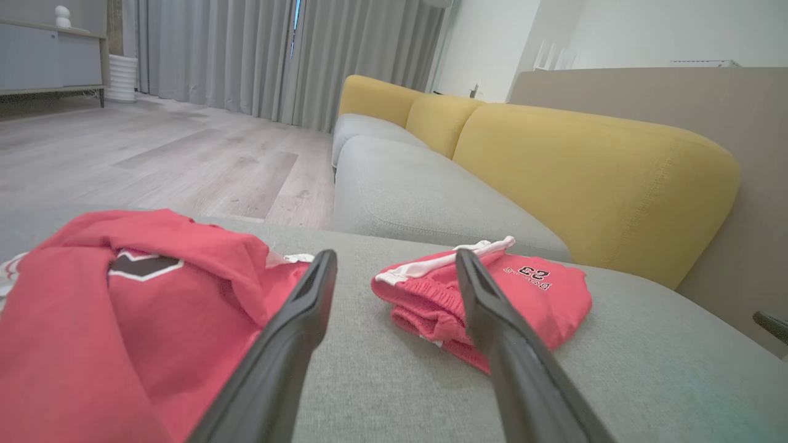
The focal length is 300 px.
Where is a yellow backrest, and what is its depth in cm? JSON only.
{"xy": [625, 183], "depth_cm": 70.0}
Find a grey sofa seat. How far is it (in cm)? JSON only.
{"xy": [409, 197], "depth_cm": 70.3}
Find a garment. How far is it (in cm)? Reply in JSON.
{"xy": [422, 274], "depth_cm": 26.0}
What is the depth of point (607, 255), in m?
0.728
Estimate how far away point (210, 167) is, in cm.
154.9
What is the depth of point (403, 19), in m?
3.089
